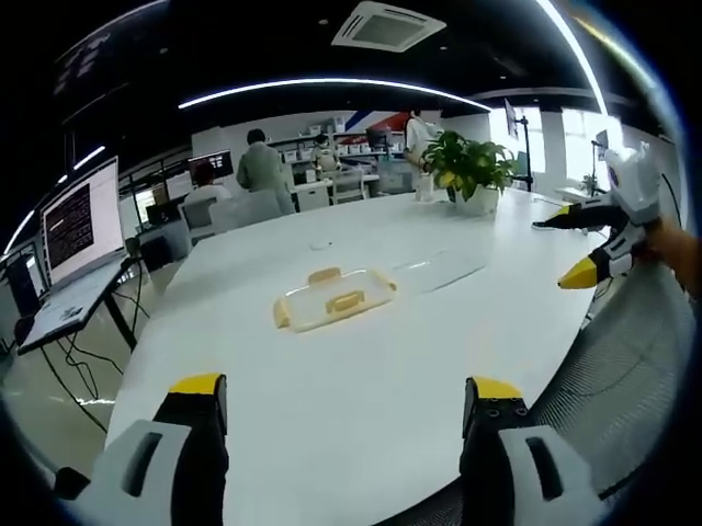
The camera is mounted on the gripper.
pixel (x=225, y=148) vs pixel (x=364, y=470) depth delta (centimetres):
478.2
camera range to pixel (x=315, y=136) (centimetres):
553.7
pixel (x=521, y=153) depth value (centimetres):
161.7
